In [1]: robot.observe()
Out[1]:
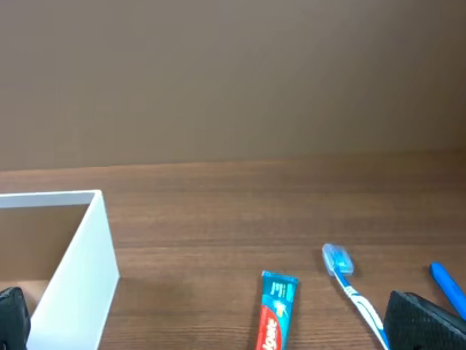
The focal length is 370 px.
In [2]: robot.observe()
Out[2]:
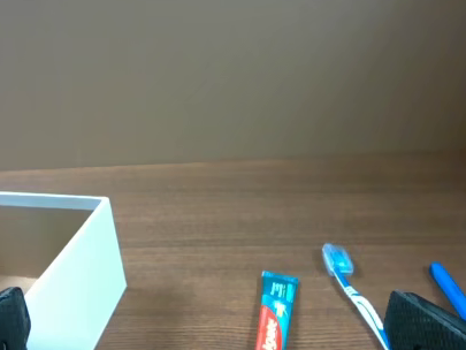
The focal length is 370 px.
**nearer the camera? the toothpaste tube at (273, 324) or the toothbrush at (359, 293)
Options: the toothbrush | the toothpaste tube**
the toothpaste tube

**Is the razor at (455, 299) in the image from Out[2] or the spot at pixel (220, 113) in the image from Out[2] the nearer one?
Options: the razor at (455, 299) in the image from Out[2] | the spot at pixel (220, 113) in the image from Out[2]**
the razor at (455, 299) in the image from Out[2]

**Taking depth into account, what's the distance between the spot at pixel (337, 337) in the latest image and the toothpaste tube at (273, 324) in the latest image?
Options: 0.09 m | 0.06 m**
0.06 m

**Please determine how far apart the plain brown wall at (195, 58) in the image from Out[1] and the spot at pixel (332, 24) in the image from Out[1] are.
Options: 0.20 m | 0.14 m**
0.20 m

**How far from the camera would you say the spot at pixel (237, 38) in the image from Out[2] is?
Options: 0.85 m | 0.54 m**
0.54 m

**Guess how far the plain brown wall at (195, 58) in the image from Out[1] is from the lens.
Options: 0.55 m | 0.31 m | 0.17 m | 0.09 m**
0.55 m

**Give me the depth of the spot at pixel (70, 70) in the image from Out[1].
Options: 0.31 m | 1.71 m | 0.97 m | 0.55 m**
0.55 m

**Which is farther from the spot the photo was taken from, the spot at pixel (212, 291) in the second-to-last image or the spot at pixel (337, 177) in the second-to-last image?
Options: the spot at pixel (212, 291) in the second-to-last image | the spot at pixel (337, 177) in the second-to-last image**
the spot at pixel (337, 177) in the second-to-last image

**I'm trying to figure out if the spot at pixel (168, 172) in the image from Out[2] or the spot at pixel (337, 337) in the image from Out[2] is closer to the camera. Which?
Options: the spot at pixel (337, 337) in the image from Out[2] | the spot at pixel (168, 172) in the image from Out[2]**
the spot at pixel (337, 337) in the image from Out[2]

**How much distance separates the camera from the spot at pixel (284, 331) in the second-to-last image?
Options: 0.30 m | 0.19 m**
0.30 m

